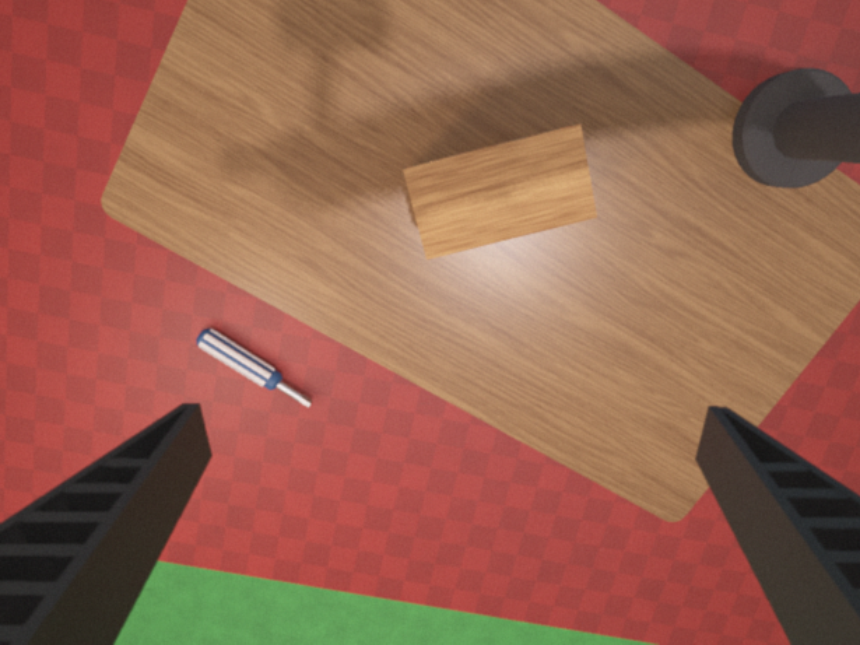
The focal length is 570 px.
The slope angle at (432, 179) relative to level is 0 degrees.
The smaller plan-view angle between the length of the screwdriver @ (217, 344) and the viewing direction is 57 degrees.
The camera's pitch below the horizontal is 73 degrees.
